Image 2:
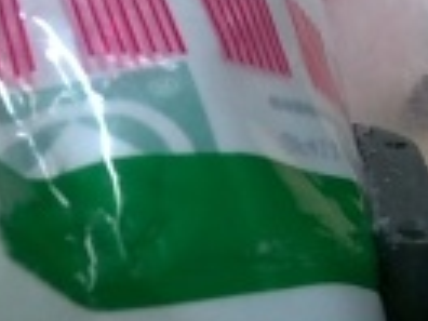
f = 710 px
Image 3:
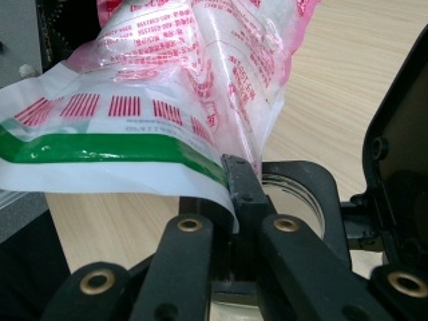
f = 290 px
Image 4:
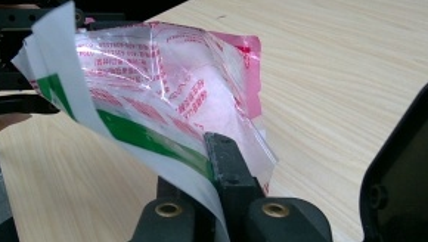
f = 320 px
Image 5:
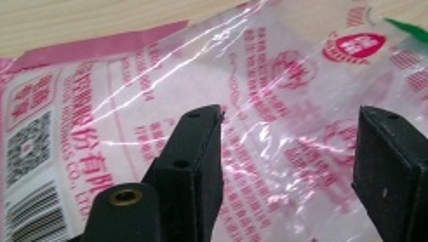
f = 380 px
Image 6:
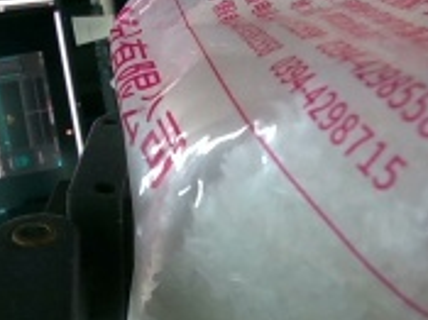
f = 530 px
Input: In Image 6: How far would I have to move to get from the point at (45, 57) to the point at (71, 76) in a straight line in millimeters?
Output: 105mm
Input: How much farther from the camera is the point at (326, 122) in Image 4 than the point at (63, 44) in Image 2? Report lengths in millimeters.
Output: 254mm
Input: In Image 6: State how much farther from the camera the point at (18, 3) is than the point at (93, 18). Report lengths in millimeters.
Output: 290mm
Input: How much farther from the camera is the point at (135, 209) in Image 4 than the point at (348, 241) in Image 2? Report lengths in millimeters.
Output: 198mm
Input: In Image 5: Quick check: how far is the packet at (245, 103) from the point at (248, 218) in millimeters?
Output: 44mm
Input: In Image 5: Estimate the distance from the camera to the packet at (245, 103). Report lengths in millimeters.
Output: 144mm
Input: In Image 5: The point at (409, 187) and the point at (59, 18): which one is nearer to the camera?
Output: the point at (409, 187)
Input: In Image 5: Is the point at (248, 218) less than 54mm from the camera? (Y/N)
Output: N
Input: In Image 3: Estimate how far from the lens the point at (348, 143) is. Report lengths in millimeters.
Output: 270mm
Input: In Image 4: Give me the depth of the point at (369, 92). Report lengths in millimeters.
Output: 344mm
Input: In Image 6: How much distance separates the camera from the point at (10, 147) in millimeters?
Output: 1640mm
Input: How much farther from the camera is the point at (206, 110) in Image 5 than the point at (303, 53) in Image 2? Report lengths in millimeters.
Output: 27mm
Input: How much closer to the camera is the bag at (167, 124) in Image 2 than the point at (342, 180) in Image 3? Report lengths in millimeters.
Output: 180mm
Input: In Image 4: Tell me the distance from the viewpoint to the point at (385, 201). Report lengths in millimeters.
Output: 135mm
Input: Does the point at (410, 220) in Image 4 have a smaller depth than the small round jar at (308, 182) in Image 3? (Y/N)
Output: Y
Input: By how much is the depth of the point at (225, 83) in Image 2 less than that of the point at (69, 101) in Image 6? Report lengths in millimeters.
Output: 1559mm
